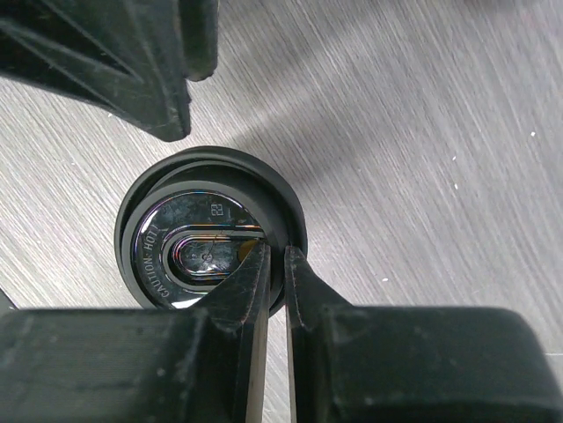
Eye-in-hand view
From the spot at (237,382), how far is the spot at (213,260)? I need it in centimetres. 9.0
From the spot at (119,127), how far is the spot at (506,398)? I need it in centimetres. 28.1
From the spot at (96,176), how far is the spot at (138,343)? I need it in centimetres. 27.4
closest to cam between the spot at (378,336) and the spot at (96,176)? spot at (378,336)
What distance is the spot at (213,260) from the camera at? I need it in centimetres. 14.9
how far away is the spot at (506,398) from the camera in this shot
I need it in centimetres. 2.9
